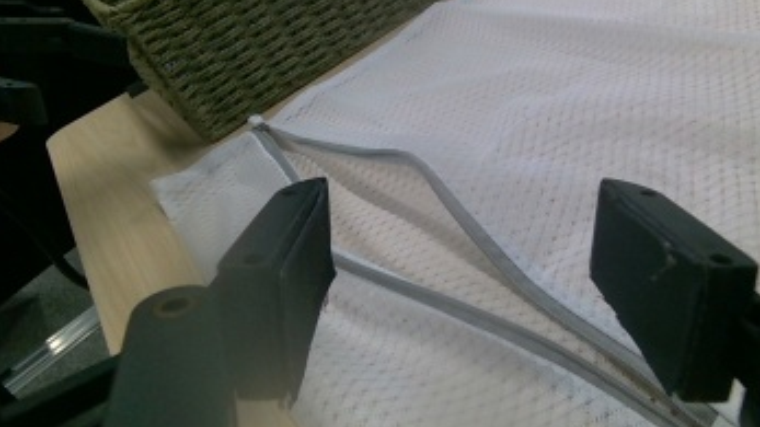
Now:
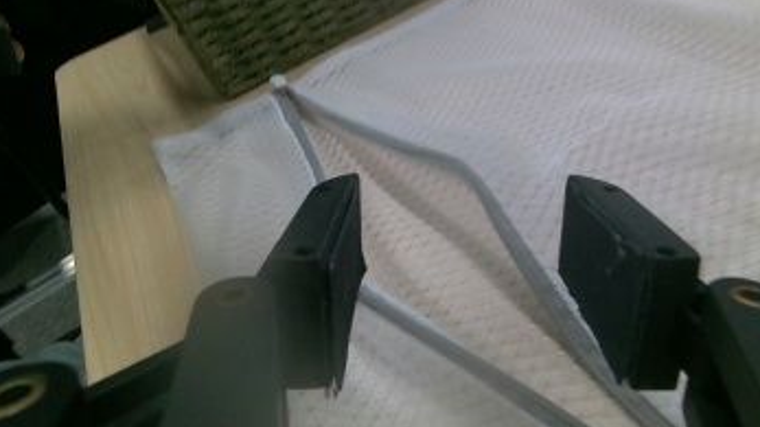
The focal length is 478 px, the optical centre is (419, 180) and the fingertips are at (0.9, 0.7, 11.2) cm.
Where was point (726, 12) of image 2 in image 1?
[618, 20]
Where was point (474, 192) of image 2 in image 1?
[427, 183]
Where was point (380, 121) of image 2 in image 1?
[346, 140]
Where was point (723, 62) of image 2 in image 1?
[617, 59]
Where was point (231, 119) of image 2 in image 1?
[217, 156]
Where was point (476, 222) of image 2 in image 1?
[431, 205]
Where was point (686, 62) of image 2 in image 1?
[590, 62]
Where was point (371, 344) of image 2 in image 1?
[354, 305]
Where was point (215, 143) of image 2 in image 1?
[205, 178]
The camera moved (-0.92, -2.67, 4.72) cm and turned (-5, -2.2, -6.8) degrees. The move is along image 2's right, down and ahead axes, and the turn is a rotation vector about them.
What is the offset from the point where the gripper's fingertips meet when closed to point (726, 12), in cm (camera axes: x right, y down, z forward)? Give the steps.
In image 1: (618, 20)
Lens distortion: small
Corrected for the turn = (618, 20) rotated by (5, 2.2, 6.8) degrees = (668, -4)
Shift in x = 668 - 726 = -58 px
Pixels from centre = 668 - 419 = 249 px
Depth = (focal length × move right - pixels from centre × move ahead) / shift = (478 × (-0.92) - 249 × 4.72) / (-58) = (-439.76 - 1175.28) / (-58) = -1615.04 / (-58) = 27.8 cm
Right of the camera ≈ 18.0 cm
Down from the camera ≈ -10.0 cm
From the fingertips = (right, down, depth) - fingertips = (18.0, -10.0, 27.8) - (0.9, 0.7, 11.2) = (17.1, -10.7, 16.6) cm
If I closed now, would that point be between the fingertips? no
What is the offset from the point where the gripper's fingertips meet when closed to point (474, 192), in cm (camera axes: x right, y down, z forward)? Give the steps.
In image 1: (427, 183)
Lens distortion: small
Corrected for the turn = (427, 183) rotated by (5, 2.2, 6.8) degrees = (447, 143)
Shift in y = 143 - 192 = -49 px
Pixels from centre = 143 - 180 = -37 px
Depth = (focal length × move down - pixels from centre × move ahead) / shift = (478 × (-2.67) - (-37) × 4.72) / (-49) = (-1276.26 - (-174.64)) / (-49) = -1101.62 / (-49) = 22.5 cm
Right of the camera = (x - centre x) × depth / focal length = (474 - 419) × 22.5 / 478 = 2.6 cm
Down from the camera = (y - centre y) × depth / focal length = (192 - 180) × 22.5 / 478 = 0.6 cm
From the fingertips = (right, down, depth) - fingertips = (2.6, 0.6, 22.5) - (0.9, 0.7, 11.2) = (1.7, -0.1, 11.3) cm
If I closed now, would that point be between the fingertips? no
